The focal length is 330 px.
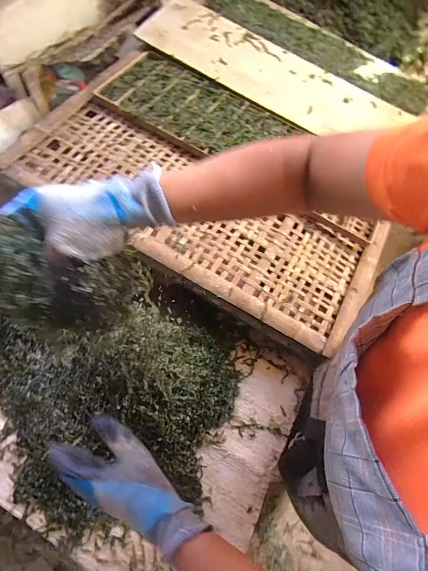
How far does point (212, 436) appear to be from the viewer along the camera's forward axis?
23.93 inches

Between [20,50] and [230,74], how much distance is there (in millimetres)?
513

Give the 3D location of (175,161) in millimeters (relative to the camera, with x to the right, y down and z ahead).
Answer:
(-87, -277, 739)

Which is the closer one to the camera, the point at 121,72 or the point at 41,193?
the point at 41,193

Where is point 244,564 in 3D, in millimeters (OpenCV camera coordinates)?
(31, 284, 332)

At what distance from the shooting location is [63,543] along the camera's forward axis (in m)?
0.525

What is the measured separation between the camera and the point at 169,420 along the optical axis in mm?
572

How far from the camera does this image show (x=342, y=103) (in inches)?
35.11

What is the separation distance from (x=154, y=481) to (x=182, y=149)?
0.649 meters

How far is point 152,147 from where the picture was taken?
743 mm

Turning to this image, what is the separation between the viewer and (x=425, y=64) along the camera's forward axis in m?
1.190

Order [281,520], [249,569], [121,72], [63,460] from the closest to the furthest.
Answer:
[249,569] < [63,460] < [121,72] < [281,520]

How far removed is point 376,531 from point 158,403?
41.7cm

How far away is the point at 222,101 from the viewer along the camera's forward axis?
824mm

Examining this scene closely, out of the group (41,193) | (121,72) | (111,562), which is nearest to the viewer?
(41,193)

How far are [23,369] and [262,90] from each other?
0.886 m

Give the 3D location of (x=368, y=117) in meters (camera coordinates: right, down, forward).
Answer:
(0.421, -0.457, 0.891)

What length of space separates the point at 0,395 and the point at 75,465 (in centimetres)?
38.3

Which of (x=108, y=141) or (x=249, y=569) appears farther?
(x=108, y=141)

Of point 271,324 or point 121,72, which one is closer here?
point 271,324

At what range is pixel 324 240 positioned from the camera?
0.713 meters

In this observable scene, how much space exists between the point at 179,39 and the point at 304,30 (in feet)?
1.421

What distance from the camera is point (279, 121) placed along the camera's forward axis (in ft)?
2.716
